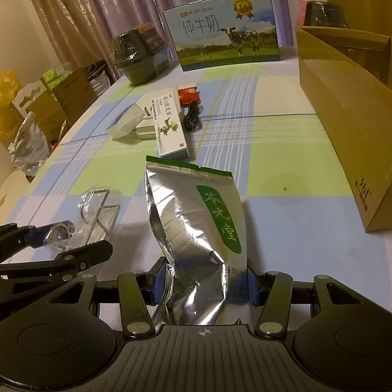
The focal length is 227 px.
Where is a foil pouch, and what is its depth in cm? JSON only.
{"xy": [196, 229], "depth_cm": 11.8}
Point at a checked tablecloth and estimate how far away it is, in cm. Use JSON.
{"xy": [281, 150], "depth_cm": 27.4}
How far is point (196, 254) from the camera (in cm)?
11.3
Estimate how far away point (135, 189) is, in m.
0.296
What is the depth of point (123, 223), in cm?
26.1
